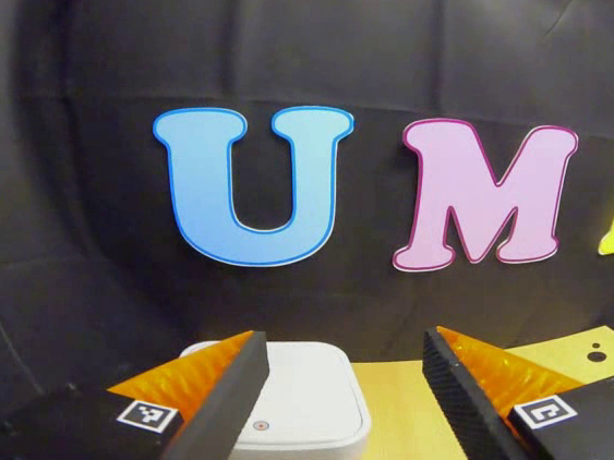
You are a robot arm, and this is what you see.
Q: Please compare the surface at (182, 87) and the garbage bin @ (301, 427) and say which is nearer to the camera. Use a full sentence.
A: The nearer to the camera, of the surface at (182, 87) and the garbage bin @ (301, 427), is the garbage bin @ (301, 427).
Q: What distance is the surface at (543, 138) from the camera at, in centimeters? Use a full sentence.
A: Looking through the camera, the surface at (543, 138) is about 53.1cm away.
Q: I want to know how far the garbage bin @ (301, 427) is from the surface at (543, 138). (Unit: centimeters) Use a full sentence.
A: From the garbage bin @ (301, 427) to the surface at (543, 138) it is 65.8cm.
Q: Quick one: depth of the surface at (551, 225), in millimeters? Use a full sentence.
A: The estimated depth of the surface at (551, 225) from the camera is 594mm.
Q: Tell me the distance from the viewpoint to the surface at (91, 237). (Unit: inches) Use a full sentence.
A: The distance between the lens and the surface at (91, 237) is 24.7in.
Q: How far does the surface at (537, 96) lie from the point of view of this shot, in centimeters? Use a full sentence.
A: The distance from the camera to the surface at (537, 96) is 50.7cm.
